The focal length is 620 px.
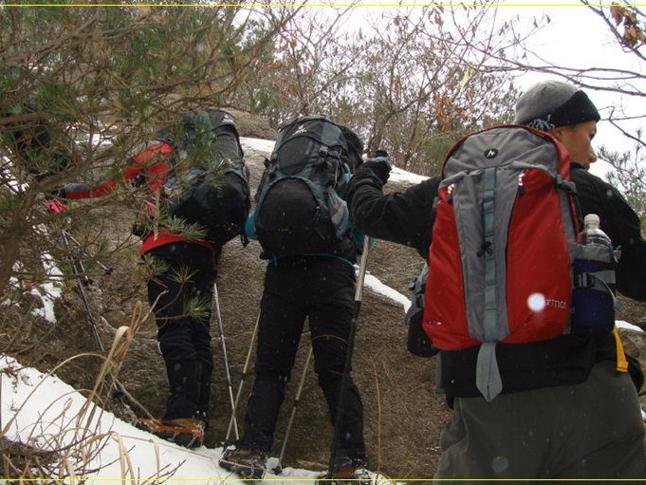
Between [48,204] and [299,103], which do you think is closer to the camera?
[48,204]

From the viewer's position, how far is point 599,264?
6.58 feet

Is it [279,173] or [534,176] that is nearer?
[534,176]

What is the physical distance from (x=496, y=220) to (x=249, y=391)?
3022 mm

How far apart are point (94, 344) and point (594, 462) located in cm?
371

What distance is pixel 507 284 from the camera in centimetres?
204

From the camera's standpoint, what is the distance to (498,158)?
7.29ft

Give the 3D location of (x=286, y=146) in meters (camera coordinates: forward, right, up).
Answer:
(3.73, -0.22, 0.58)

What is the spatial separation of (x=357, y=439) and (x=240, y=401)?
4.44 feet

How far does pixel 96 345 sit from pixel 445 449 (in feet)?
10.5

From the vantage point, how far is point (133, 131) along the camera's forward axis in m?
2.07

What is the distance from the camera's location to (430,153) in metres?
11.2

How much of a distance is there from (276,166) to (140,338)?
1.97 metres

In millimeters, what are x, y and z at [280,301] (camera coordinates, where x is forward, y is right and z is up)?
(3772, -262, -359)

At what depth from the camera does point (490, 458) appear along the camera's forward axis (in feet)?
6.63

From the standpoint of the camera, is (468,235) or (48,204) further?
(48,204)

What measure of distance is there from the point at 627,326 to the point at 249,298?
10.6 feet

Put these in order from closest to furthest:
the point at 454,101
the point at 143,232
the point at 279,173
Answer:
the point at 143,232 → the point at 279,173 → the point at 454,101

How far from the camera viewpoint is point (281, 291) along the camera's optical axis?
12.3ft

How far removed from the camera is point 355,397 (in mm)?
3562

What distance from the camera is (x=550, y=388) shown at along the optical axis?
2013mm

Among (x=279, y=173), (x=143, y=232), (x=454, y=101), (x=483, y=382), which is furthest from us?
(x=454, y=101)

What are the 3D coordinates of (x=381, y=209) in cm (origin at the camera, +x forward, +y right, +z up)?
(260, 24, 14)
